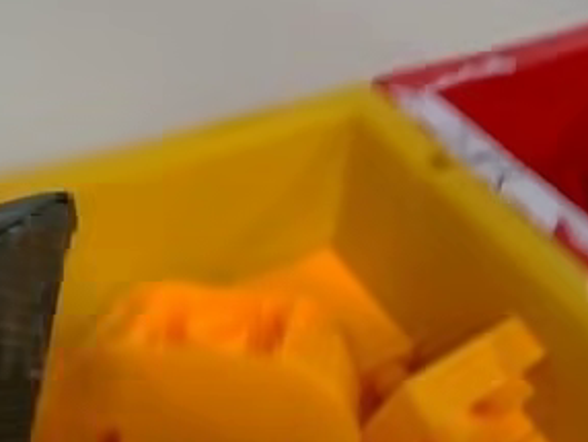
- the spot at pixel [303, 309] distance from viewpoint: 18.3cm.
- less depth (the spot at pixel [523, 332] vs the spot at pixel [549, 116]): The spot at pixel [523, 332].
- straight-line distance the spot at pixel [523, 332] to the spot at pixel [473, 118]: 8.0cm.
- depth of the spot at pixel [83, 375]: 17.1cm.
- the spot at pixel [27, 218] camera depth: 8.8cm.
- range to the spot at pixel [406, 112]: 20.1cm.
